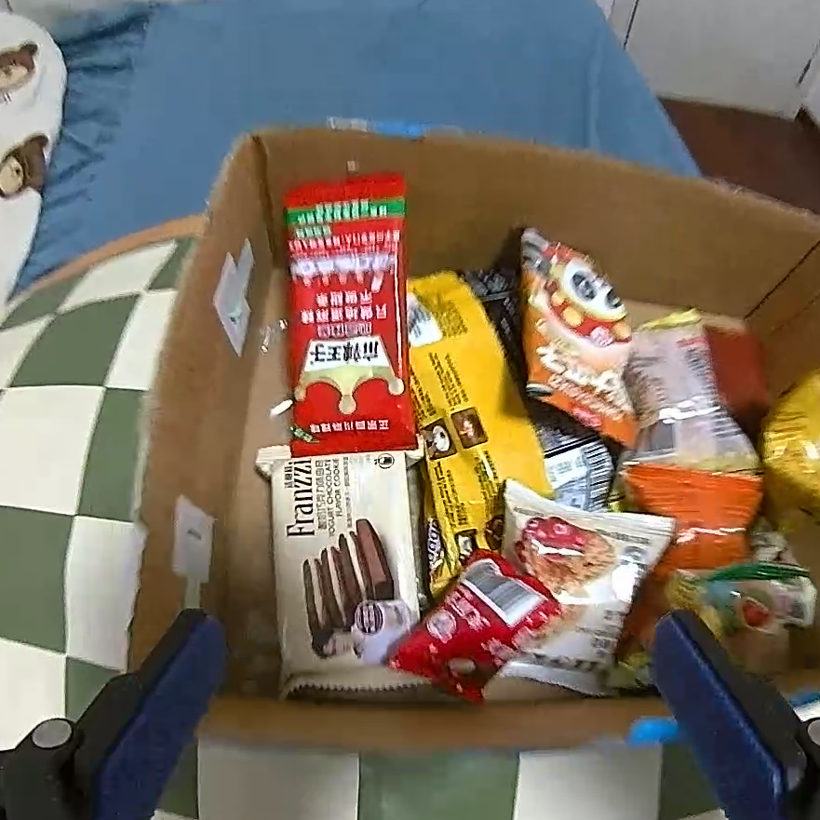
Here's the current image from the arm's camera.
the tall red packet at 346,230 range from camera ... 25.6 cm
closer to camera (the blue sheet at 517,58 vs the cardboard box at 682,242) ... the cardboard box
width across the tall red packet at 346,230 ... 5.4 cm
